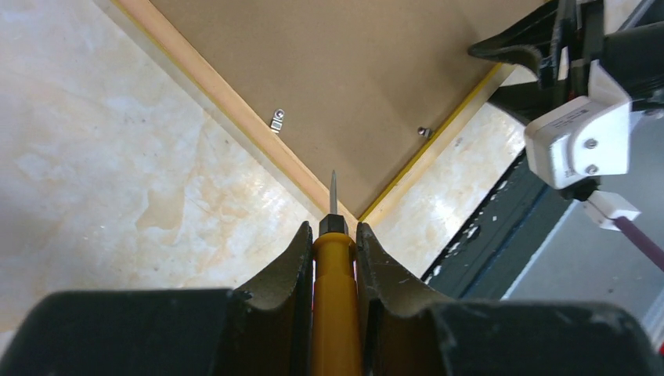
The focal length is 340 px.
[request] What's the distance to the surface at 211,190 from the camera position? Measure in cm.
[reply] 26.0 cm
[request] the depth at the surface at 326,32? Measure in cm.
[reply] 26.6 cm
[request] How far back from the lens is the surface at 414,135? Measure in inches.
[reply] 12.8 in
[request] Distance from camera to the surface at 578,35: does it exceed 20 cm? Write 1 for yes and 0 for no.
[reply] 1
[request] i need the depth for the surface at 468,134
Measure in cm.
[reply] 35.7 cm
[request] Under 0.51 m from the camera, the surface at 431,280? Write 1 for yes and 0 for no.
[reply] 1
